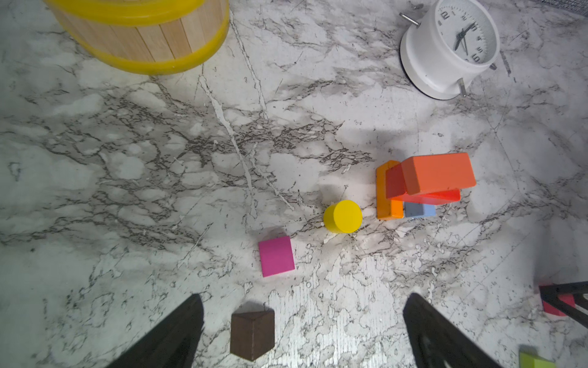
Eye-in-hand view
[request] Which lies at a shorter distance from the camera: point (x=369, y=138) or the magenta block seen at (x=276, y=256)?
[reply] magenta block seen at (x=276, y=256)
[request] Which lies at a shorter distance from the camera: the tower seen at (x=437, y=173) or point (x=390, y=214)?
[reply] tower seen at (x=437, y=173)
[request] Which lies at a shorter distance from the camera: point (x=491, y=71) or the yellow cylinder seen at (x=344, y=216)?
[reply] yellow cylinder seen at (x=344, y=216)
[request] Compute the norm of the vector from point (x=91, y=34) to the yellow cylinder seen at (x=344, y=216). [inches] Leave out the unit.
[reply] 10.4
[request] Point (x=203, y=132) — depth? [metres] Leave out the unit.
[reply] 0.213
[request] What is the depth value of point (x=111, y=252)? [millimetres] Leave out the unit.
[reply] 176
